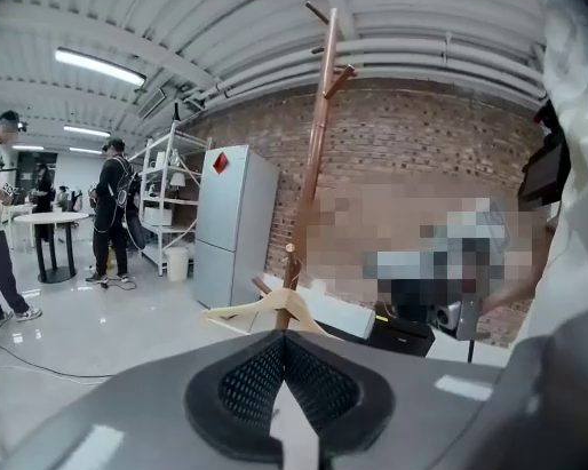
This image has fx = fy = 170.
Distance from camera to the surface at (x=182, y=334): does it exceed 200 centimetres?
No
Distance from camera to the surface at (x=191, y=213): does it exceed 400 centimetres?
No
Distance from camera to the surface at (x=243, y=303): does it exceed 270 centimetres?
No
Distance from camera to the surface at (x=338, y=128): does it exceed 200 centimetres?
No
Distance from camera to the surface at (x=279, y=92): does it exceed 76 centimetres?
Yes
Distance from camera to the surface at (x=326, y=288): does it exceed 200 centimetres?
No
